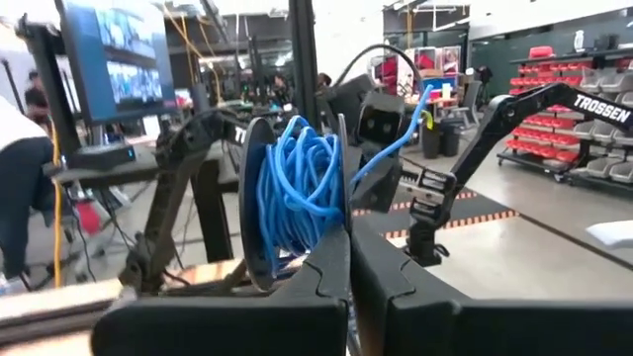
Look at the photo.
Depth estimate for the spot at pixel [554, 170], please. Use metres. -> approx. 3.17 m
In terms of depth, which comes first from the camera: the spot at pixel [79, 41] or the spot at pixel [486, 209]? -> the spot at pixel [79, 41]
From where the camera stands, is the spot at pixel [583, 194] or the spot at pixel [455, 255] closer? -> the spot at pixel [455, 255]
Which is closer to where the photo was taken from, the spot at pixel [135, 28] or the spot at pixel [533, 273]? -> the spot at pixel [135, 28]
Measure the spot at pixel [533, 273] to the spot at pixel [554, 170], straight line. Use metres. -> approx. 1.78 m
